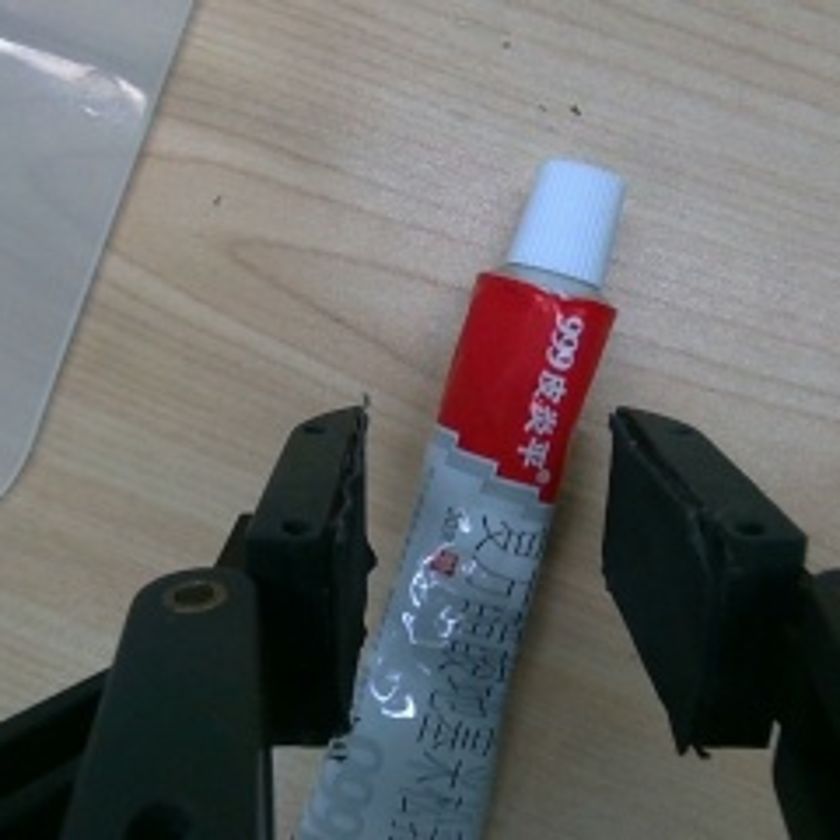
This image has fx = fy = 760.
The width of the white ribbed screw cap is 1.4 cm.
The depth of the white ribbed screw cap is 11.2 cm.
